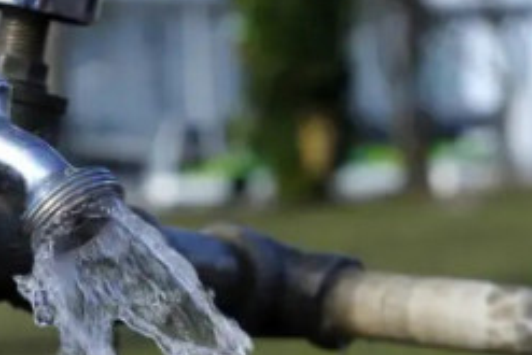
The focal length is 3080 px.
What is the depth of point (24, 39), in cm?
93.3
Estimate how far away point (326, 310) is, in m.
1.017
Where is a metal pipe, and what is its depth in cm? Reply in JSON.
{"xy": [453, 315], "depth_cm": 98.5}
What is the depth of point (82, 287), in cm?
82.7
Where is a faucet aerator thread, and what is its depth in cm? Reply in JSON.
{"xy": [72, 207], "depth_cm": 77.5}
